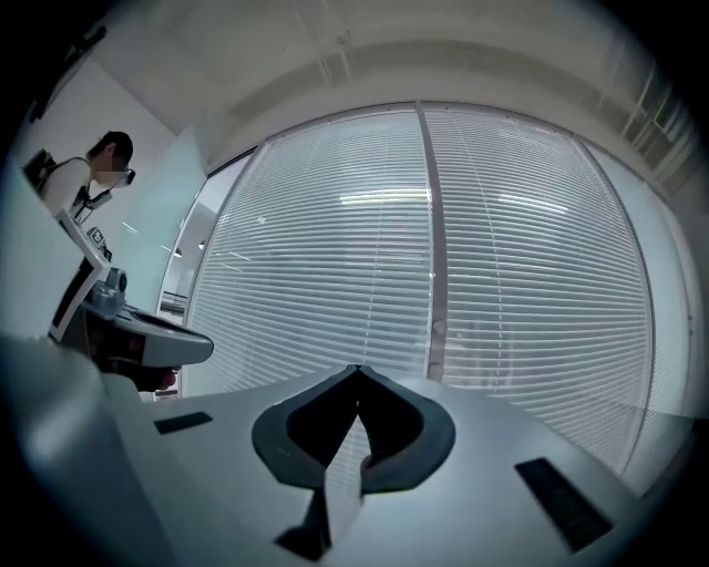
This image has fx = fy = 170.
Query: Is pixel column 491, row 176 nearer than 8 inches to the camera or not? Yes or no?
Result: No
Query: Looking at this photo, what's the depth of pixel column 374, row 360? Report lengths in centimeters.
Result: 39.1 centimeters
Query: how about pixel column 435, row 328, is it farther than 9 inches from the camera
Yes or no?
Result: Yes
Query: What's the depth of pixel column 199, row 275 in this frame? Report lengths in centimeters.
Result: 68.9 centimeters
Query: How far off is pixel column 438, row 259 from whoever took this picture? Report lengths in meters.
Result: 0.412 meters
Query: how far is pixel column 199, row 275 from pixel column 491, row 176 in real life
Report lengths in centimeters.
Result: 135.3 centimeters
